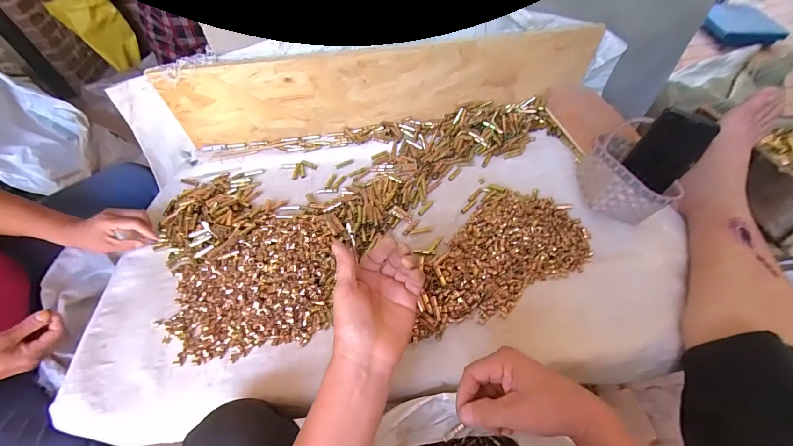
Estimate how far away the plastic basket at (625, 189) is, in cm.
53.5
